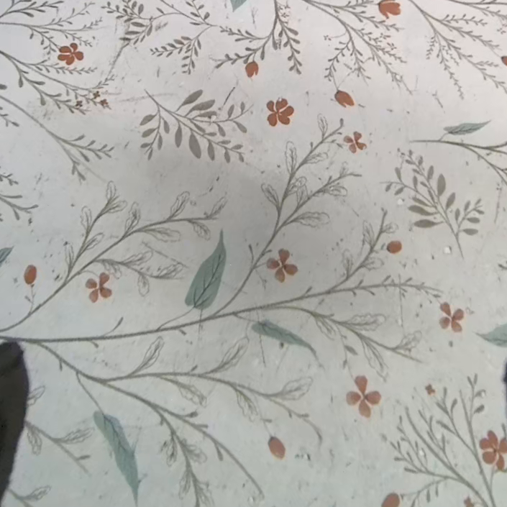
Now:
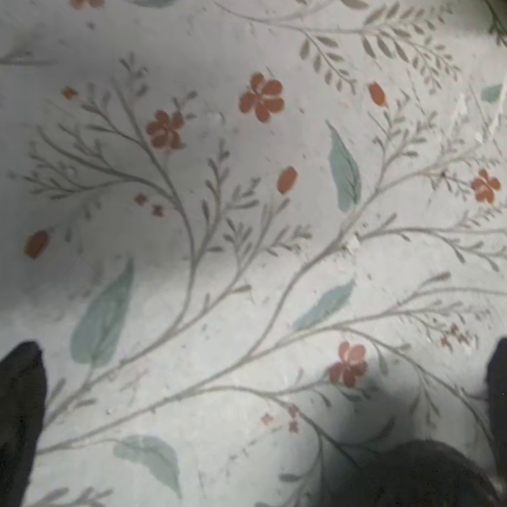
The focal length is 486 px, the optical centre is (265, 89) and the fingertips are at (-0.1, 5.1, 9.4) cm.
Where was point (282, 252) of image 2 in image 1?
out of view
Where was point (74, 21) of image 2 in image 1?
[440, 337]
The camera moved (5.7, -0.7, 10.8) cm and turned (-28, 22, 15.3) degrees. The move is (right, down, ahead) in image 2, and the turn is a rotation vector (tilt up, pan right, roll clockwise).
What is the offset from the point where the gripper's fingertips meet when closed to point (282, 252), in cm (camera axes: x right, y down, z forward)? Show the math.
In image 1: out of view, so can't triangulate
Depth ≈ 17.2 cm
Right of the camera ≈ 0.6 cm
Down from the camera ≈ 5.4 cm
From the fingertips = (right, down, depth) − fingertips = (0.6, 5.4, 17.2) − (-0.1, 5.1, 9.4) = (0.7, 0.3, 7.8) cm
If I closed now, would that point be between the fingertips? no
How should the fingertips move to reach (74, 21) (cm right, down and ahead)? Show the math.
In image 1: (440, 337)
Lens distortion: small
With the camera's turn undone = (440, 337) rotated by (28, -22, -15.3) degrees = (258, 52)
Parallax in x = 258 − 74 = 184 px
Pixels from centre = 258 − 265 = -7 px
Depth = (focal length × move right − pixels from centre × move ahead) / parallax = (486 × 5.7 − (-7) × 10.8) / 184 = (2770.2 − (-75.6)) / 184 = 2845.8 / 184 = 15.5 cm
Right of the camera ≈ -6.1 cm
Down from the camera ≈ -2.0 cm
From the fingertips = (right, down, depth) − fingertips = (-6.1, -2.0, 15.5) − (-0.1, 5.1, 9.4) = (-6.0, -7.1, 6.1) cm
If I closed now, would that point be between the fingertips? no
